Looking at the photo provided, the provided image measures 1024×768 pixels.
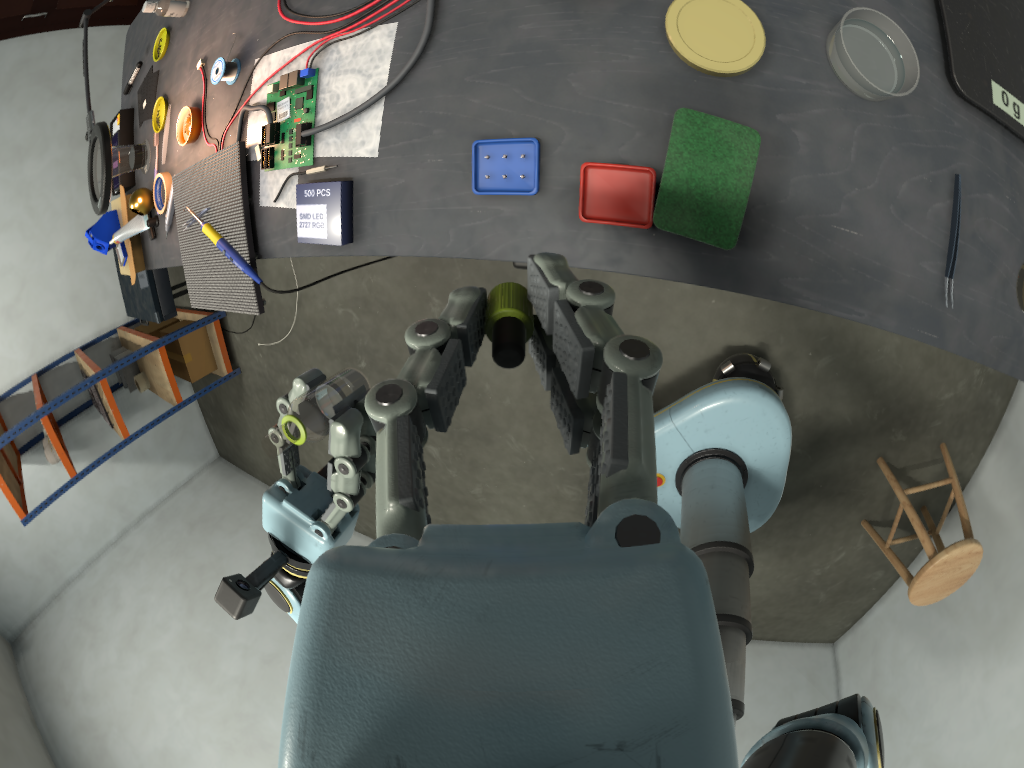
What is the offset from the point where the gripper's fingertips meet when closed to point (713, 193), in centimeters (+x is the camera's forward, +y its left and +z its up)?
(8.4, -14.3, 10.9)

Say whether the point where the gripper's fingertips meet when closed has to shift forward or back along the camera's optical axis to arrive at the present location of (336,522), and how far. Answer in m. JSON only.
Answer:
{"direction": "forward", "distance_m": 0.097}

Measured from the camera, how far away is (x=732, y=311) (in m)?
0.94

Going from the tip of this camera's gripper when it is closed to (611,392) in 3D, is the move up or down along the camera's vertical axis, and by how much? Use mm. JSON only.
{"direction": "down", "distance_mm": 27}

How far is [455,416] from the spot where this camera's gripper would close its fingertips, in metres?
1.34

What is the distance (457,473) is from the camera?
1605 mm

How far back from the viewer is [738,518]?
0.68 meters

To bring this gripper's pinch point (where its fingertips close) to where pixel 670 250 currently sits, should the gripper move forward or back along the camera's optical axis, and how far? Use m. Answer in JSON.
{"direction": "forward", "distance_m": 0.142}

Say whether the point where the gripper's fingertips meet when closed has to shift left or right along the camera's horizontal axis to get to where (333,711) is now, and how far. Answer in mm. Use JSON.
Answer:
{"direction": "left", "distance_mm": 23}

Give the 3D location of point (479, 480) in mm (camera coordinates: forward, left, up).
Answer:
(1576, 134, -397)

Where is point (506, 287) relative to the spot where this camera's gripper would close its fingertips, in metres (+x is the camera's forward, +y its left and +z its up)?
(0.001, 0.001, 0.011)

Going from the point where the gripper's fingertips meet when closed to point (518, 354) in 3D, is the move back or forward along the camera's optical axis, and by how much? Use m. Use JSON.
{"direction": "back", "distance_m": 0.018}

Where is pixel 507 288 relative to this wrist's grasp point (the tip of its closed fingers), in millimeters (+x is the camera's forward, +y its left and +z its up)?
(0, 0, 11)

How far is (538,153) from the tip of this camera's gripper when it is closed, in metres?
0.21

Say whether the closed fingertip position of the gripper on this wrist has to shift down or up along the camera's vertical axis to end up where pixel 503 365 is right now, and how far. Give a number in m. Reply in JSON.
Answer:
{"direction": "down", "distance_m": 0.019}

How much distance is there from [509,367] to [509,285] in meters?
0.04

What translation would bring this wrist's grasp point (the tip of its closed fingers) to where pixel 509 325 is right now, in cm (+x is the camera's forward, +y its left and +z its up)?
(-1.3, -0.1, -0.5)

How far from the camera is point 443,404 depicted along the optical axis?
10.9cm

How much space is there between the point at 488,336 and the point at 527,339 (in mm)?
14

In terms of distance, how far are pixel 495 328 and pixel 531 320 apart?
13mm
